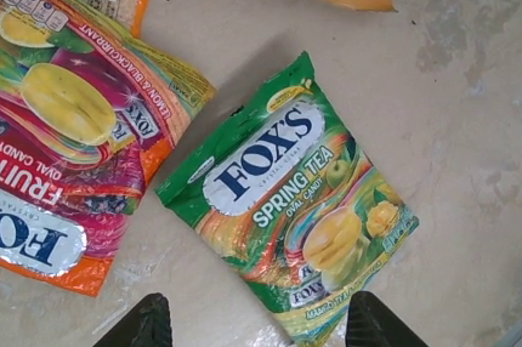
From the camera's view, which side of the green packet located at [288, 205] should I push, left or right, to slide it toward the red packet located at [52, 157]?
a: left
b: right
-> b
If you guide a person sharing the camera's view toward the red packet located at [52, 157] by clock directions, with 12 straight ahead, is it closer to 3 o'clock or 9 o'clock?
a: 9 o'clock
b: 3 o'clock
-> a
